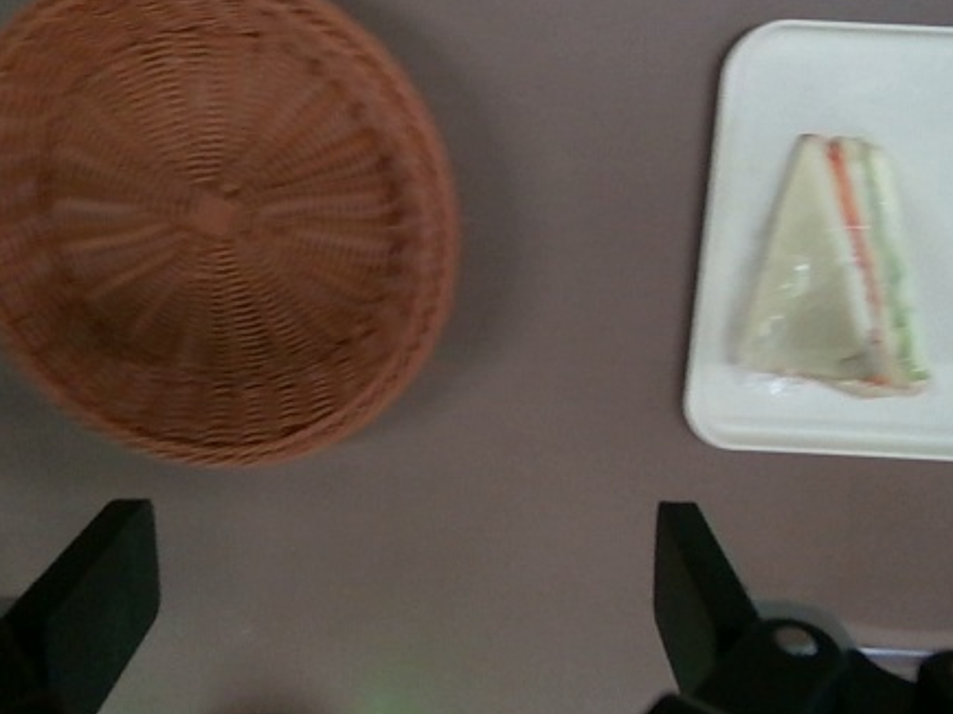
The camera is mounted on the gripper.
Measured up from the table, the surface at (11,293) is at 37 mm.
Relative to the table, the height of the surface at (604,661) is 0 mm.
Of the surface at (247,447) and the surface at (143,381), the surface at (143,381) is lower.
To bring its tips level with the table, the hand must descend 356 mm.
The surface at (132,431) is 47 mm above the table.
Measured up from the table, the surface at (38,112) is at 19 mm.
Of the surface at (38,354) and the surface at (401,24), the surface at (401,24) is lower.
